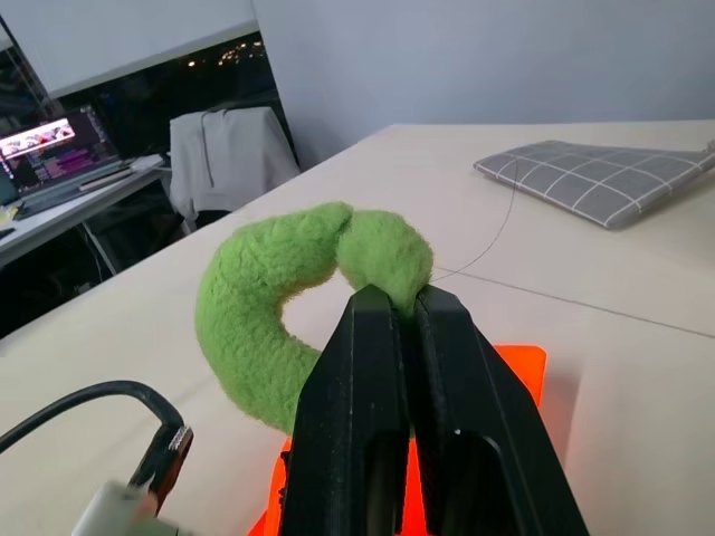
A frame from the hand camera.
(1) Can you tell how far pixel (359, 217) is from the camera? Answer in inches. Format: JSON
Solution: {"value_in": 4}
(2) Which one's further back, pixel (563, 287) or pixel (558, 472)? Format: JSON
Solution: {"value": "pixel (563, 287)"}
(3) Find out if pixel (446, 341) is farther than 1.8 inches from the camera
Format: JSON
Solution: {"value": true}
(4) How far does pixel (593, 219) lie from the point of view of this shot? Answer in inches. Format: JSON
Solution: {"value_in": 15}
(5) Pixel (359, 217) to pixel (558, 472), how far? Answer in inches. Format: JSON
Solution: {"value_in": 3}
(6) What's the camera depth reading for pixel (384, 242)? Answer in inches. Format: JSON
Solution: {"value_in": 4}
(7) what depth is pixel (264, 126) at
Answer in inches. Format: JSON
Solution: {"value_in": 51}
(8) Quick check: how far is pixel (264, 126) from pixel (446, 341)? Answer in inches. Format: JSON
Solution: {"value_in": 52}
